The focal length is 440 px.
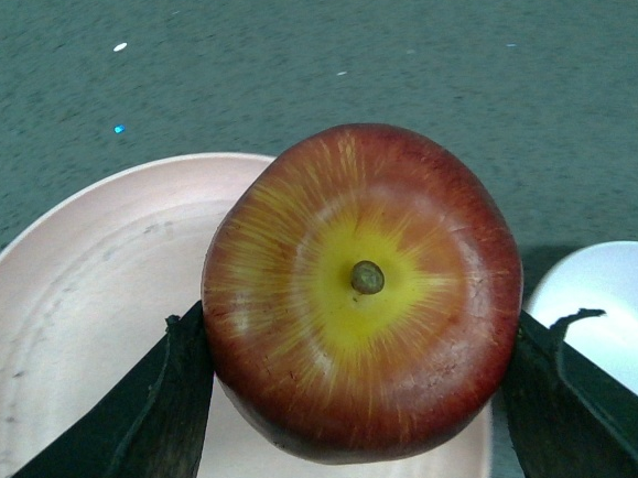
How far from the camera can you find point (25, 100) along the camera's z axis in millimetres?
245

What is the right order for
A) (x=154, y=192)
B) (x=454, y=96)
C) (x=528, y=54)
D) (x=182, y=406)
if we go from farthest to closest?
(x=528, y=54) > (x=454, y=96) > (x=154, y=192) > (x=182, y=406)

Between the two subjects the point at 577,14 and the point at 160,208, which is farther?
the point at 577,14

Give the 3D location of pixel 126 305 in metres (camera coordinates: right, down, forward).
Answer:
(-0.089, 0.031, 0.201)

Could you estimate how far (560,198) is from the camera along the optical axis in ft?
0.854

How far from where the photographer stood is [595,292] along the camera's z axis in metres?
0.222

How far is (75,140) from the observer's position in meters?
0.238

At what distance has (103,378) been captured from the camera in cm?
18.9

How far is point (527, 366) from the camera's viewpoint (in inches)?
3.33

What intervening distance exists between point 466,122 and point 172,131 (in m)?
0.178

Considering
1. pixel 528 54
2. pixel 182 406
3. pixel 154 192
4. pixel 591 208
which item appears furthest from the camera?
pixel 528 54

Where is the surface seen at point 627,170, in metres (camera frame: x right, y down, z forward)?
(0.192, -0.043, 0.275)

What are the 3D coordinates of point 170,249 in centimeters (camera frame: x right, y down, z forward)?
(-7.2, 0.5, 21.0)

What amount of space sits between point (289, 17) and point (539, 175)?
0.623 feet

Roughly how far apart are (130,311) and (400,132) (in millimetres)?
160

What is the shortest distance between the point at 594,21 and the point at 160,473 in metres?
0.397

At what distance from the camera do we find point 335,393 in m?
0.080

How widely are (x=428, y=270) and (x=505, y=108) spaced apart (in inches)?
9.44

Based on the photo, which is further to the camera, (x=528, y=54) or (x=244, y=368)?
(x=528, y=54)

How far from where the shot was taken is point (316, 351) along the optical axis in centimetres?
8.1

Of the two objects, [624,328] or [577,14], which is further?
[577,14]

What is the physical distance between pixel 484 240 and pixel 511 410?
0.036 metres

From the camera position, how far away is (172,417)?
0.231ft
